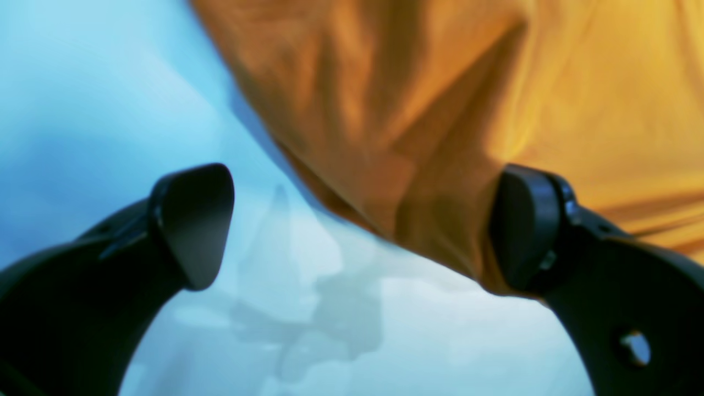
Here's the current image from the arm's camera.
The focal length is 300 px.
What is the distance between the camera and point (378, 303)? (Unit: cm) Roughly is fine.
Looks like 19 cm.
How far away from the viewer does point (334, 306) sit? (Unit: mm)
186 mm or so.
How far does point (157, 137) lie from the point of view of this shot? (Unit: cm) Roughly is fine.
Somewhere near 15 cm.
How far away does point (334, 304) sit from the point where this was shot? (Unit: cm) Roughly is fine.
Depth: 19 cm.
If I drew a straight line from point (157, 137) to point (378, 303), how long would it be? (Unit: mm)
~158 mm
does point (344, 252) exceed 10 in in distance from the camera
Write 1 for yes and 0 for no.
0
